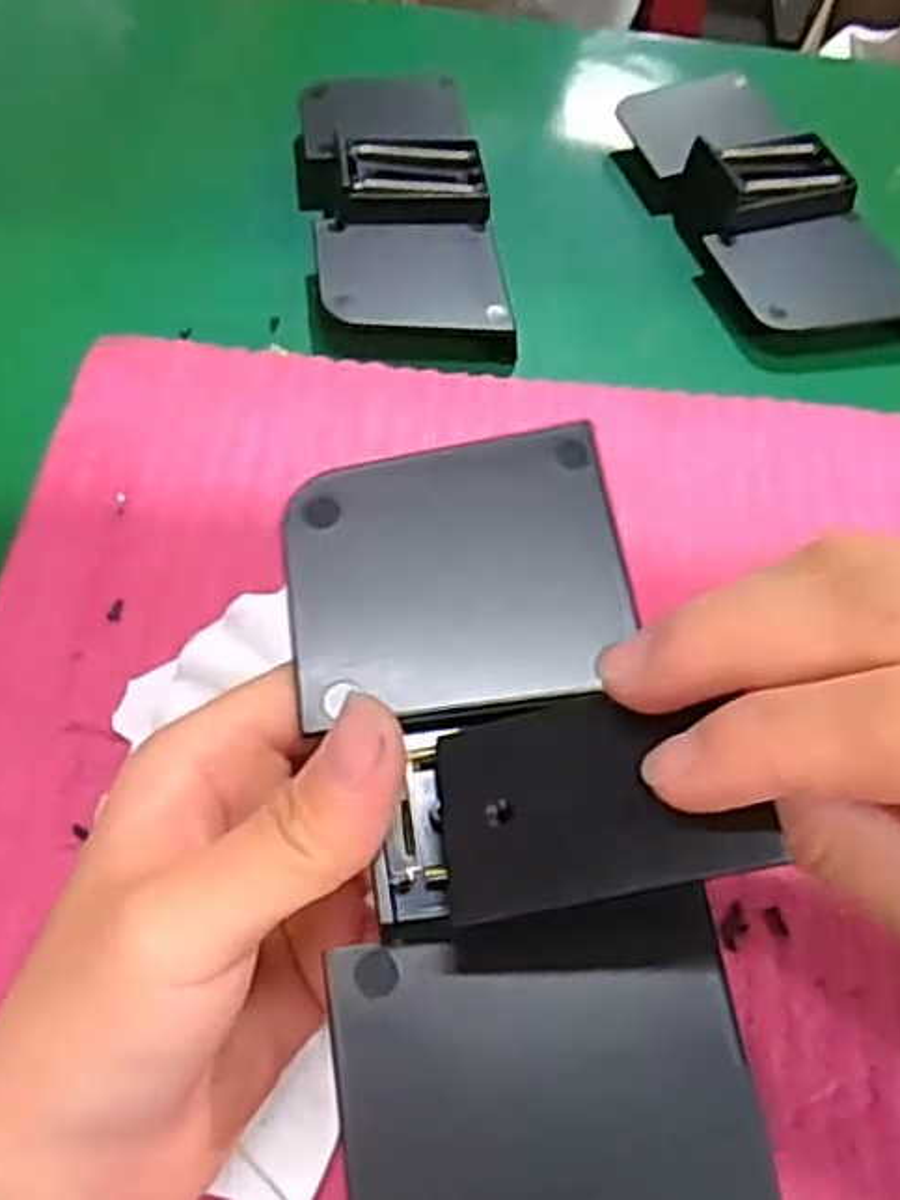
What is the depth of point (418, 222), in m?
0.43
